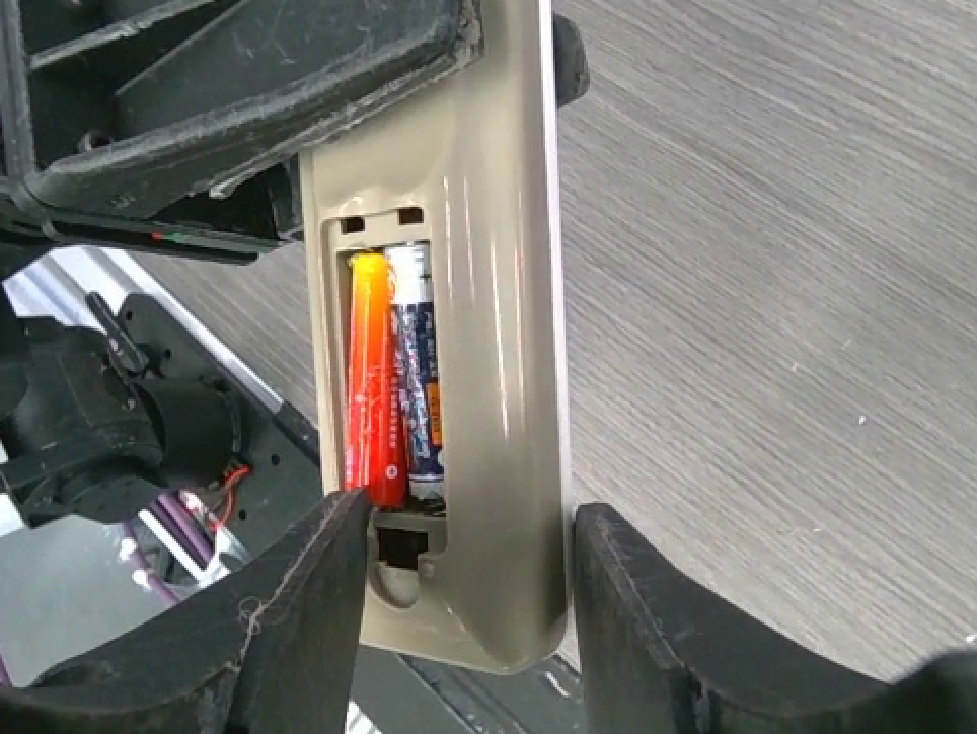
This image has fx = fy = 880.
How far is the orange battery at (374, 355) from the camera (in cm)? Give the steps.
Real span ≈ 4.1 cm
Endpoints: (374, 254), (374, 505)
Span in the image = 505 − 254 = 251 px
Depth = focal length × real span / span in the image = 880 × 4.1 / 251 = 14.4 cm
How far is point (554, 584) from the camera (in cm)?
13.9
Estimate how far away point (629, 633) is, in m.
0.089
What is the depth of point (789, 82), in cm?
36.8
